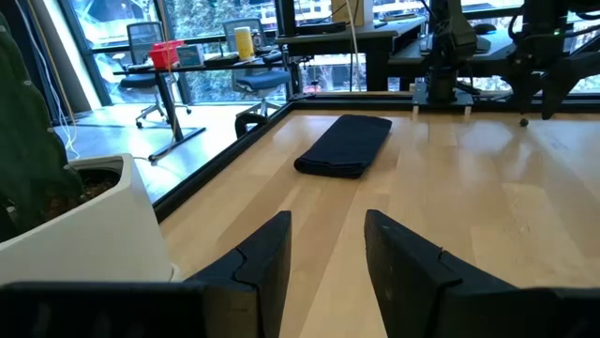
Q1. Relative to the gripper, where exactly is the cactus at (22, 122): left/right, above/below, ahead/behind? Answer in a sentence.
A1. The move that takes the tool tip to the cactus at (22, 122), in its own frame, is 18.0 cm left, 2.2 cm up and 8.4 cm forward.

